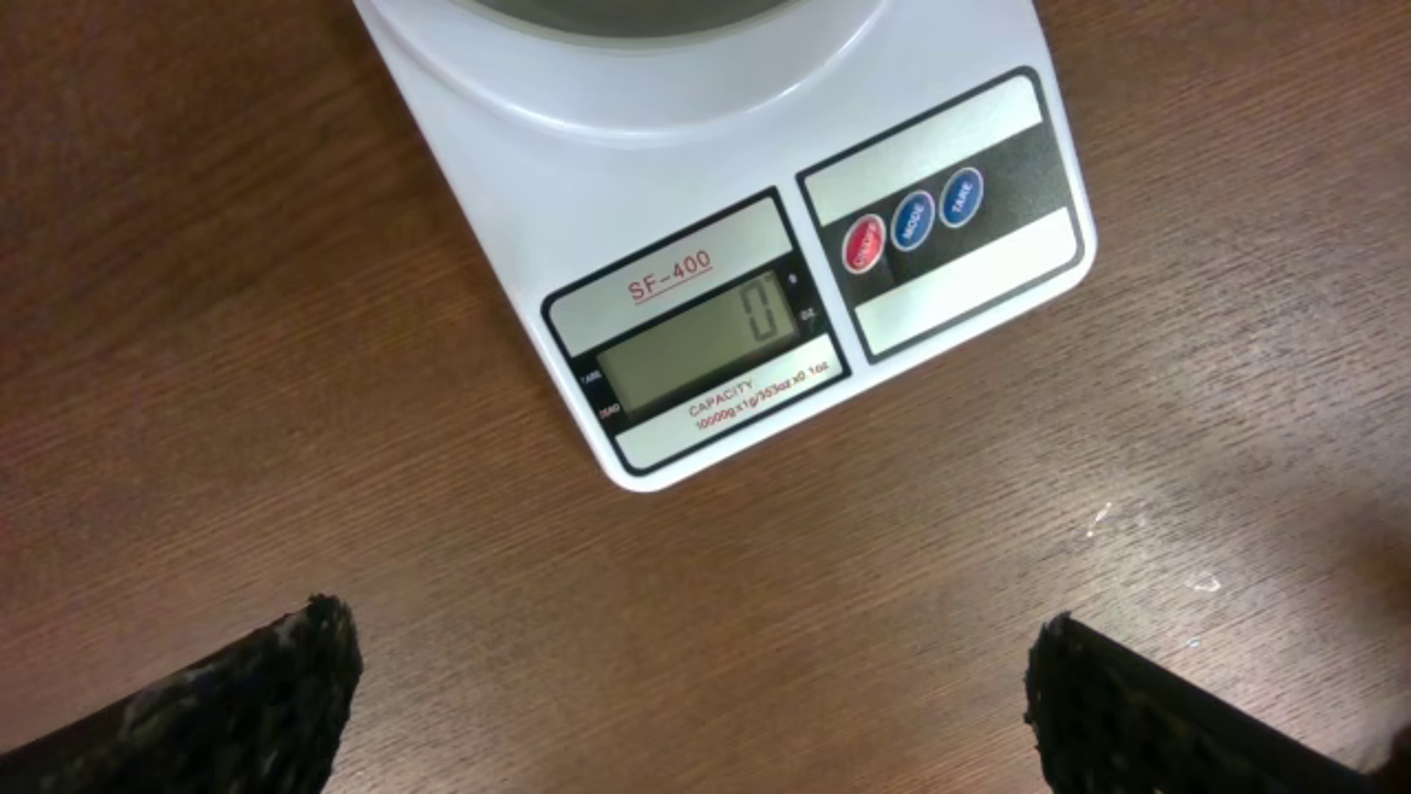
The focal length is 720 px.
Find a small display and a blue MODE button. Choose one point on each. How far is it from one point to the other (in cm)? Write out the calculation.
Small display: at (737, 327), depth ≈ 19.1 cm
Blue MODE button: at (962, 195), depth ≈ 18.9 cm
Gap in the image plane ≈ 6.9 cm
Depth gap = 19.1 − 18.9 = 0.2 cm
Total distance = √(gap in the image plane² + depth gap²) = √(6.9² + 0.2²) = 6.9 cm
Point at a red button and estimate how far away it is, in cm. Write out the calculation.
Position in the image: (865, 241)
Opposite edges: (864, 217), (864, 272)
Size in pixels = 272 − 217 = 55 px
Actual size ≈ 1.4 cm
Depth = focal length × actual size / size in pixels = 720 × 1.4 / 55 = 18.3 cm
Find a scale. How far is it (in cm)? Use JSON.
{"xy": [766, 179], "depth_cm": 18.2}
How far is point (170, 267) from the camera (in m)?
0.194
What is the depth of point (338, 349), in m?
0.201
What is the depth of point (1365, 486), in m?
0.235
